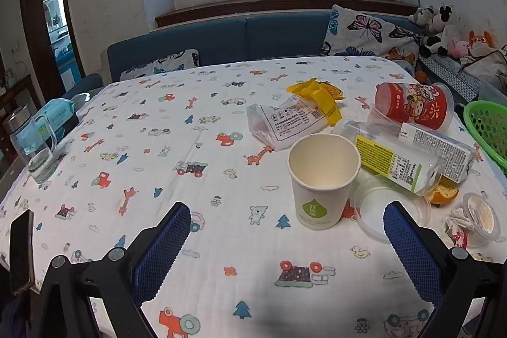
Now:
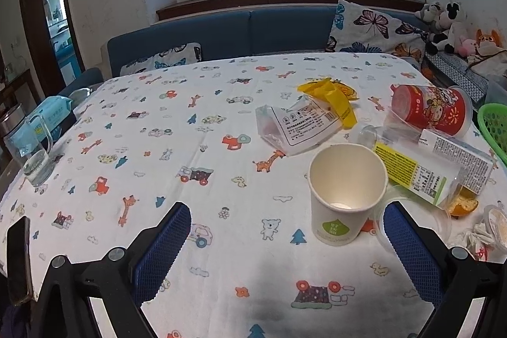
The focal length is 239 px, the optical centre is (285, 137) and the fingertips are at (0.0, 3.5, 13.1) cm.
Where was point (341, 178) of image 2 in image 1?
[318, 163]
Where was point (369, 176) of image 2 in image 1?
[343, 161]
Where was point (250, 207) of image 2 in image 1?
[240, 196]
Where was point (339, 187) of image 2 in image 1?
[316, 171]
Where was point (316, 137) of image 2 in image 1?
[302, 132]
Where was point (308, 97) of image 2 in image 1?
[296, 97]
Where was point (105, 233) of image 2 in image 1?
[106, 222]
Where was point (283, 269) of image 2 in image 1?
[268, 250]
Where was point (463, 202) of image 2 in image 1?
[443, 191]
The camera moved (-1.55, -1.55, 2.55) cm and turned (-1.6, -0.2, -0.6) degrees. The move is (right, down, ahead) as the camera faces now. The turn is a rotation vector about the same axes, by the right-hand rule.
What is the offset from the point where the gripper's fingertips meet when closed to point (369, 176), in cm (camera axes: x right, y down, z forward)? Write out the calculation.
Match in image 1: (343, 161)
Lens distortion: small
Without the rotation = (343, 161) rotated by (1.6, 0.2, 0.6) degrees = (344, 155)
Parallax in x = 344 - 369 = -25 px
Pixels from centre = 344 - 285 = 59 px
Depth = (focal length * move right - pixels from centre * move ahead) / parallax = (239 * (-1.55) - 59 * 2.55) / (-25) = (-370.45 - 150.45) / (-25) = -520.9 / (-25) = 20.8 cm
Right of the camera ≈ 7.7 cm
Down from the camera ≈ 3.6 cm
Offset = (right, down, depth) - fingertips = (7.7, 3.6, 20.8) - (0.0, 3.5, 13.1) = (7.7, 0.1, 7.7) cm
Between the fingers? no
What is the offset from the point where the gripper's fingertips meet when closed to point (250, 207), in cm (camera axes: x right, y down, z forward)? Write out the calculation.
Match in image 1: (240, 196)
Lens distortion: small
Without the rotation = (240, 196) rotated by (1.6, 0.2, 0.6) degrees = (241, 188)
Parallax in y = 188 - 207 = -19 px
Pixels from centre = 188 - 137 = 51 px
Depth = (focal length * move down - pixels from centre * move ahead) / parallax = (239 * (-1.55) - 51 * 2.55) / (-19) = (-370.45 - 130.05) / (-19) = -500.5 / (-19) = 26.3 cm
Right of the camera ≈ -3.9 cm
Down from the camera ≈ 8.0 cm
Offset = (right, down, depth) - fingertips = (-3.9, 8.0, 26.3) - (0.0, 3.5, 13.1) = (-3.9, 4.5, 13.2) cm
Between the fingers? no
